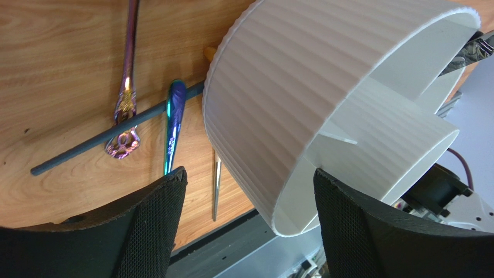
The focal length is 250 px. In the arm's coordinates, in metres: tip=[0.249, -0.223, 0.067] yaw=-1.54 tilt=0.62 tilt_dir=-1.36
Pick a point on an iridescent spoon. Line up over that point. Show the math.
Iridescent spoon: at (124, 143)
Spot straight below the gripper: (202, 118)
Gap right in the picture ~ -0.055 m
Gap up in the picture ~ 0.007 m, ignoring height (the point only appears below the landing spot because of the viewpoint)
Picture right, in the arm's axes = (cos(yaw), sin(yaw)) = (cos(-1.54), sin(-1.54)) = (0.031, -1.000)
Picture up, in the arm's axes = (-sin(yaw), cos(yaw)) = (1.000, 0.031)
Move = gap right * picture right + gap up * picture up = -0.055 * (0.031, -1.000) + 0.007 * (1.000, 0.031) = (0.005, 0.055) m
Goal = tip + move = (0.249, -0.223) + (0.005, 0.055) = (0.254, -0.168) m
Length of the move = sqrt(0.005**2 + 0.055**2) = 0.055 m
Lined up already (within 0.02 m)? 0.055 >= 0.02, so no
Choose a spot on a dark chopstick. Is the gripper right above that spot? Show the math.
Dark chopstick: at (194, 90)
Spot straight below the gripper: (202, 118)
Gap right in the picture ~ -0.005 m
Gap up in the picture ~ 0.031 m
Picture right, in the arm's axes = (cos(yaw), sin(yaw)) = (cos(-1.54), sin(-1.54)) = (0.031, -1.000)
Picture up, in the arm's axes = (-sin(yaw), cos(yaw)) = (1.000, 0.031)
Move = gap right * picture right + gap up * picture up = -0.005 * (0.031, -1.000) + 0.031 * (1.000, 0.031) = (0.031, 0.006) m
Goal = tip + move = (0.249, -0.223) + (0.031, 0.006) = (0.280, -0.217) m
Length of the move = sqrt(0.031**2 + 0.006**2) = 0.032 m
Lined up (within 0.02 m)? 0.032 >= 0.02, so no
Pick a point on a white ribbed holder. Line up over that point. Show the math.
White ribbed holder: at (326, 94)
Spot straight below the gripper: (202, 118)
Gap right in the picture ~ 0.016 m
Gap up in the picture ~ 0.065 m
Picture right, in the arm's axes = (cos(yaw), sin(yaw)) = (cos(-1.54), sin(-1.54)) = (0.031, -1.000)
Picture up, in the arm's axes = (-sin(yaw), cos(yaw)) = (1.000, 0.031)
Move = gap right * picture right + gap up * picture up = 0.016 * (0.031, -1.000) + 0.065 * (1.000, 0.031) = (0.065, -0.014) m
Goal = tip + move = (0.249, -0.223) + (0.065, -0.014) = (0.314, -0.237) m
Length of the move = sqrt(0.065**2 + (-0.014)**2) = 0.066 m
Lined up already (within 0.02 m)? 0.066 >= 0.02, so no
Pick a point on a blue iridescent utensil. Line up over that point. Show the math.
Blue iridescent utensil: at (177, 94)
Spot straight below the gripper: (202, 118)
Gap right in the picture ~ -0.018 m
Gap up in the picture ~ 0.037 m
Picture right, in the arm's axes = (cos(yaw), sin(yaw)) = (cos(-1.54), sin(-1.54)) = (0.031, -1.000)
Picture up, in the arm's axes = (-sin(yaw), cos(yaw)) = (1.000, 0.031)
Move = gap right * picture right + gap up * picture up = -0.018 * (0.031, -1.000) + 0.037 * (1.000, 0.031) = (0.036, 0.019) m
Goal = tip + move = (0.249, -0.223) + (0.036, 0.019) = (0.285, -0.204) m
Length of the move = sqrt(0.036**2 + 0.019**2) = 0.041 m
Lined up already (within 0.02 m)? 0.041 >= 0.02, so no
